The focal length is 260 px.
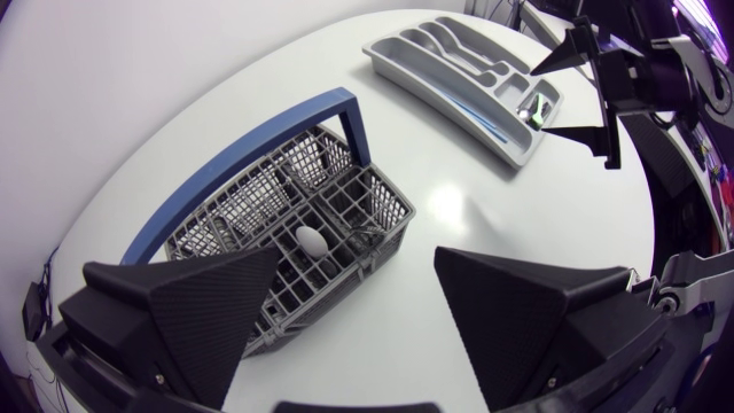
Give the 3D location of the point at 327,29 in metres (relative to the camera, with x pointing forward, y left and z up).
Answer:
(0.610, 0.078, 0.428)

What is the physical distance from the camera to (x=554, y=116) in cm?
38.3

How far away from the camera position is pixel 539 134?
35.8 centimetres

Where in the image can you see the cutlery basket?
(390, 218)

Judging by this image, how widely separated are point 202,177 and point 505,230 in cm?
36.0

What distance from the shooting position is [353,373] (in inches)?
9.84

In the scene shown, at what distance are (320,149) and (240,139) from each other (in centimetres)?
13.1

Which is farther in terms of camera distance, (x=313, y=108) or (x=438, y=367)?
(x=438, y=367)

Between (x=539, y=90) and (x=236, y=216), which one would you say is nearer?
(x=236, y=216)

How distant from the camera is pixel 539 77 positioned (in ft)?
1.39

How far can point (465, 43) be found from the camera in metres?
0.53

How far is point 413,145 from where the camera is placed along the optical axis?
399 mm

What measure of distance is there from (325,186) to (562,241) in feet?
1.18

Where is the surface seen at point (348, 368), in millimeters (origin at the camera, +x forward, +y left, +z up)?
(253, 10, -215)

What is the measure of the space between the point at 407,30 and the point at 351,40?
0.15 meters

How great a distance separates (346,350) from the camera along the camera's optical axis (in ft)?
0.87

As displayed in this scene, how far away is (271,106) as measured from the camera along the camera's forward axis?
18.42 inches

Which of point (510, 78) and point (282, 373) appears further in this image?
point (510, 78)
